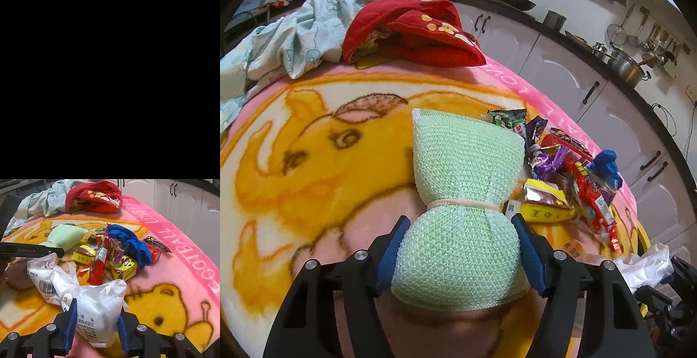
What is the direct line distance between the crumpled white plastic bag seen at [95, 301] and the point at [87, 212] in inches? 17.6
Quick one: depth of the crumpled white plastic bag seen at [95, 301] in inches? 4.1
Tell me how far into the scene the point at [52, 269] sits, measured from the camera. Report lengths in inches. 6.3
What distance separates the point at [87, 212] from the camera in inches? 18.5
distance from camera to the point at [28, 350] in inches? 2.2
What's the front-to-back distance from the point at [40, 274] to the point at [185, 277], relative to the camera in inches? 2.4
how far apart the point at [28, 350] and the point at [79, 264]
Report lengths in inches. 7.6
